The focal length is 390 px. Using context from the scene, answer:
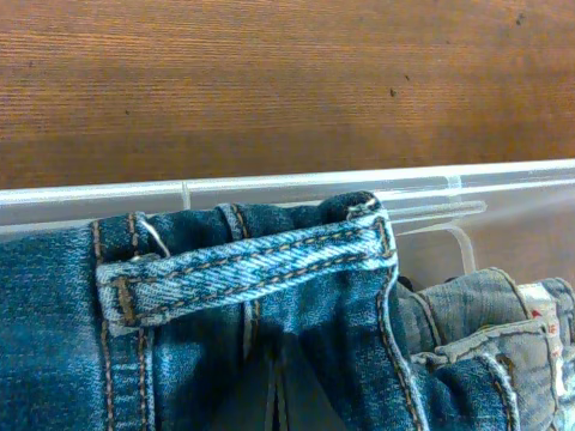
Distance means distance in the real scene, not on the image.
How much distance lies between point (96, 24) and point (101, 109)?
5.1cm

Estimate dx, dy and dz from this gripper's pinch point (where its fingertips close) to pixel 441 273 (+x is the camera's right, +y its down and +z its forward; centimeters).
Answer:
(11.2, 0.8, 18.3)

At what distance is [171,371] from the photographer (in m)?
0.085

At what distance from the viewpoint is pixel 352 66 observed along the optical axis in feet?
0.916

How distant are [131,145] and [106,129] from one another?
1.6 centimetres

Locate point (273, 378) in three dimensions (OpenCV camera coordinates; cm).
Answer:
(-0.3, 3.1, 7.3)

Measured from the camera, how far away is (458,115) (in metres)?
0.309

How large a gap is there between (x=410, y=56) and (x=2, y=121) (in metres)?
0.273

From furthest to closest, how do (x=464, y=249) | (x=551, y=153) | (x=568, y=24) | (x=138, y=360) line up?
1. (x=568, y=24)
2. (x=551, y=153)
3. (x=464, y=249)
4. (x=138, y=360)

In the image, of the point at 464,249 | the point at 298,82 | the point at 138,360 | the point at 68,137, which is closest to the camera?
the point at 138,360

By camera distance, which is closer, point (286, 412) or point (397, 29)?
point (286, 412)

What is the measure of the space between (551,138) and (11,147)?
40.6cm

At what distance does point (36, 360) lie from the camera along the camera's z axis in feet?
0.265

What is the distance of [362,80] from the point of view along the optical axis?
0.281m

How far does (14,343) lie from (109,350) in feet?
0.065

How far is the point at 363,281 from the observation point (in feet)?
0.310

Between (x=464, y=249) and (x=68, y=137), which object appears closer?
(x=68, y=137)

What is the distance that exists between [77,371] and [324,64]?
245 mm

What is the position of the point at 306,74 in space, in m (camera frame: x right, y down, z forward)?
(0.013, -0.096, 0.264)

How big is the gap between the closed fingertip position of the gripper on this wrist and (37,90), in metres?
0.197

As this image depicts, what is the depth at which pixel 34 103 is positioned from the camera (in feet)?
0.664

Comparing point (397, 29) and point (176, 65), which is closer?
point (176, 65)

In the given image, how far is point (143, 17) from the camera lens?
22.9 centimetres

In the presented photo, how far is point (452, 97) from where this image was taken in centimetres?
31.0

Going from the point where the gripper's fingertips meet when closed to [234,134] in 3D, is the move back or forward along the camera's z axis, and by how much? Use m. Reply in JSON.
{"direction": "forward", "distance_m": 0.145}

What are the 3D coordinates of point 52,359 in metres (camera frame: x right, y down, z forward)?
(-0.050, 0.031, 0.081)

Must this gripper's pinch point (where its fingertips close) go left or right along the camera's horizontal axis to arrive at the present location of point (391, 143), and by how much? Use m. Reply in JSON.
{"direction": "right", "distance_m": 0.078}
